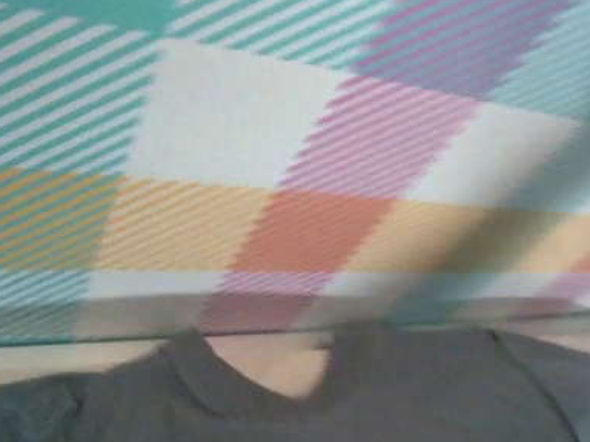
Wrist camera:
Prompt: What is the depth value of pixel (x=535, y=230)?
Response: 47.9 cm

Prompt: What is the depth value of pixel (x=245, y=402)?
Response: 43.3 cm

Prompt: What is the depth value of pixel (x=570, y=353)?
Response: 58.4 cm

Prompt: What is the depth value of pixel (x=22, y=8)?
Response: 22.1 cm

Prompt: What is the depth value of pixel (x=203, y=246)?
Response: 37.4 cm

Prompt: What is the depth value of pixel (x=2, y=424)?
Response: 34.7 cm

